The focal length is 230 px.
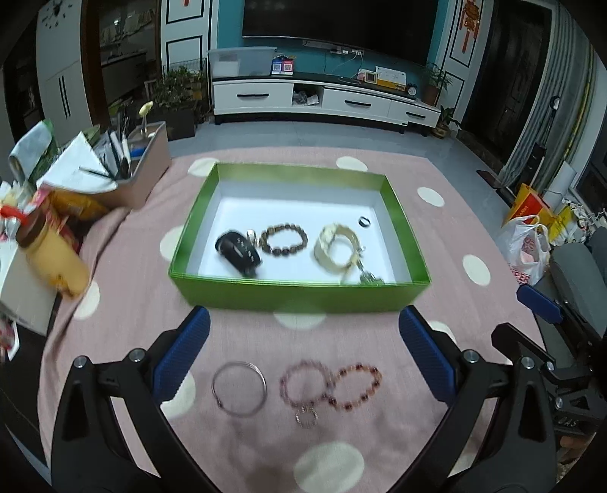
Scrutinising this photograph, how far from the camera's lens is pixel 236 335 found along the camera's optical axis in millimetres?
239

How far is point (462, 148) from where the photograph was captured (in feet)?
6.81

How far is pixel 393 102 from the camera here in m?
1.64

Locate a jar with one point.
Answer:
(53, 258)

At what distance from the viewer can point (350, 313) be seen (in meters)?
0.27

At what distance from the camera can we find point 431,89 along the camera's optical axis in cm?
168.0

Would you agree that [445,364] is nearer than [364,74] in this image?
Yes

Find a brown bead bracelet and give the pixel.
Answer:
(285, 240)

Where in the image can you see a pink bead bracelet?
(304, 385)

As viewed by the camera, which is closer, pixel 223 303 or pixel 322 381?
pixel 322 381

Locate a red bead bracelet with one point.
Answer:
(357,387)

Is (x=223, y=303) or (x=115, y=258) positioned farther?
(x=115, y=258)

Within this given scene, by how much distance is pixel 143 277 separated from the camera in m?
0.27

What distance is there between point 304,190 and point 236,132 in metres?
1.44

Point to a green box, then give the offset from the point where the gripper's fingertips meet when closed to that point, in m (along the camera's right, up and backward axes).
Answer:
[300, 296], offset (-0.003, -0.021, -0.096)

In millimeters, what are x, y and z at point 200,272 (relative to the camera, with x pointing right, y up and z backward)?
(-135, -43, -282)

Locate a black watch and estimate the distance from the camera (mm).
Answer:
[239, 252], 254 mm

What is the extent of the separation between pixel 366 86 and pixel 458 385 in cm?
202.4

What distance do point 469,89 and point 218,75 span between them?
8.623 feet

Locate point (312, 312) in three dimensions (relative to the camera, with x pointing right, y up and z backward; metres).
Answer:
(0.011, -0.083, -0.260)

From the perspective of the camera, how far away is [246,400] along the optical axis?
0.19 m

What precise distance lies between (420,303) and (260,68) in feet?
5.80

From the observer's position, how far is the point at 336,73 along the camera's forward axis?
5.473ft
